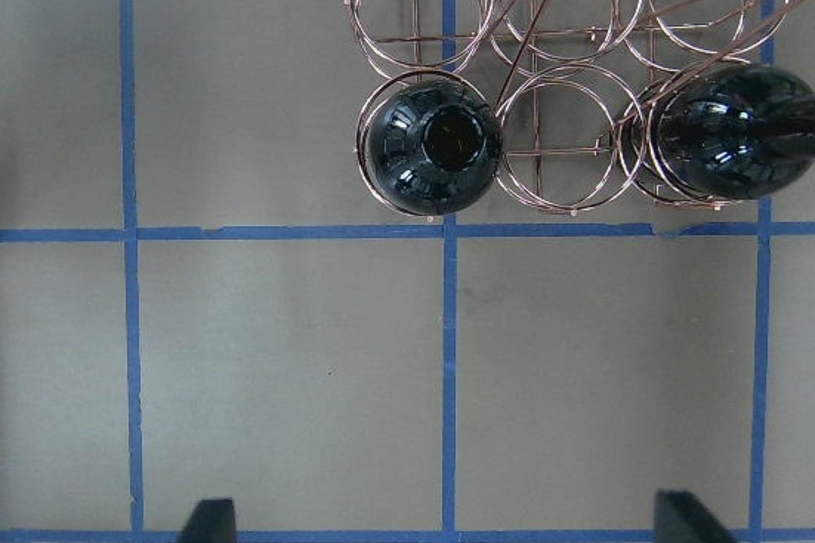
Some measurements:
**wrist view, fingers at the bottle at (735, 135), up or down?**
up

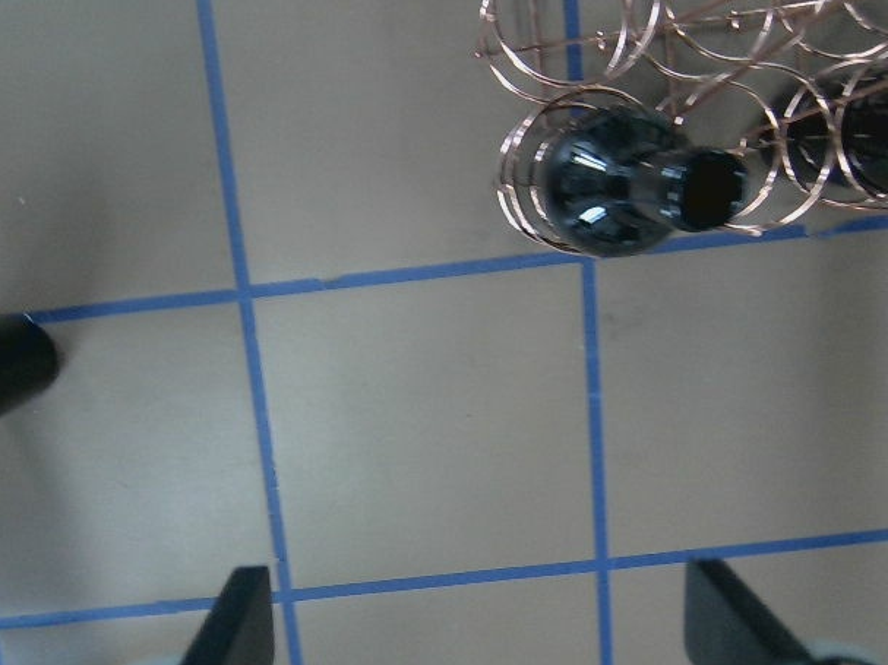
**wrist view, fingers at the bottle at (626, 181), up or down?**
up

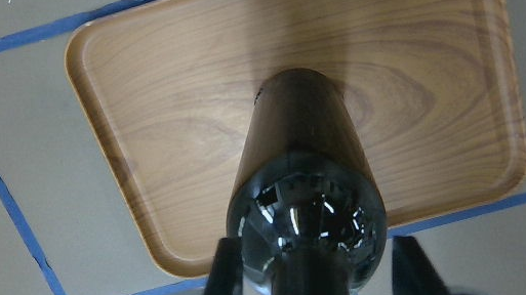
**wrist view, fingers at the tray at (394, 10), up or down?**
up

